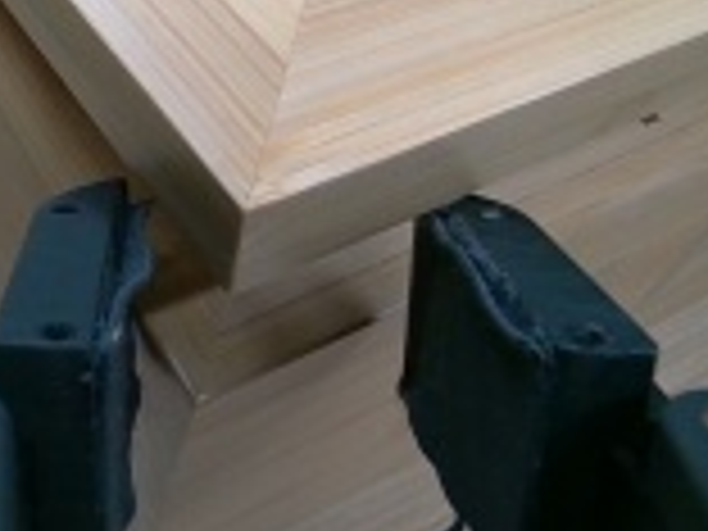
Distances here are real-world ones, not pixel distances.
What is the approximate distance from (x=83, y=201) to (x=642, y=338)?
47mm

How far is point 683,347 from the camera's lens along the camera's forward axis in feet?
0.727

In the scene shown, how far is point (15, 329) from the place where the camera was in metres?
0.069

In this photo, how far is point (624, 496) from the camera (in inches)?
3.11

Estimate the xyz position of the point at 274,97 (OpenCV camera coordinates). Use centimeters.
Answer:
(-0.7, -1.4, 8.3)

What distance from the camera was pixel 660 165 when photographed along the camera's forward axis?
13.7cm

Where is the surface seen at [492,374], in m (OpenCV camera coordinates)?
(0.011, 0.009, 0.083)

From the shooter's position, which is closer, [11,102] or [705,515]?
[705,515]

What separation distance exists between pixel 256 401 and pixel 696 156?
0.075 metres

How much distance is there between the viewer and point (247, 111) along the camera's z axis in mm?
81

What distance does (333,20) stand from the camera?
0.294 feet

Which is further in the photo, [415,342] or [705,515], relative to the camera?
[415,342]

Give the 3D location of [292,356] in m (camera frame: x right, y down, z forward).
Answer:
(-0.007, 0.009, 0.100)

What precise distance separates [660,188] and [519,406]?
7.3 centimetres

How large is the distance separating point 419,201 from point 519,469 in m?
0.025

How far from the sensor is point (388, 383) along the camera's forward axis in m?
0.132

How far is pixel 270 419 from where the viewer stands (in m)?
0.108

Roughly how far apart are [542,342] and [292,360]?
0.099 ft

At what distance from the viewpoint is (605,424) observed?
78 millimetres

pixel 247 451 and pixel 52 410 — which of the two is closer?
pixel 52 410

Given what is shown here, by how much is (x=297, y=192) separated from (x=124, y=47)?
21mm
